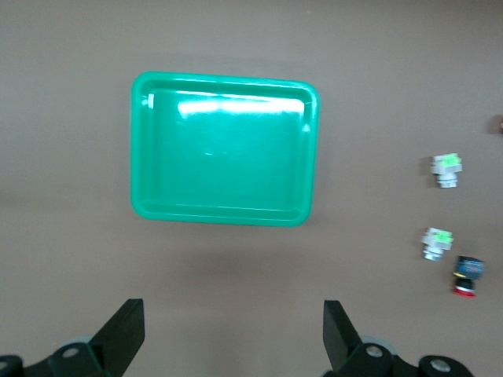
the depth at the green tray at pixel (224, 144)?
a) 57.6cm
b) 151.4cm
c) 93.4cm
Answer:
a)
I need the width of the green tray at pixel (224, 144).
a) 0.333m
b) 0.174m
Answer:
a)
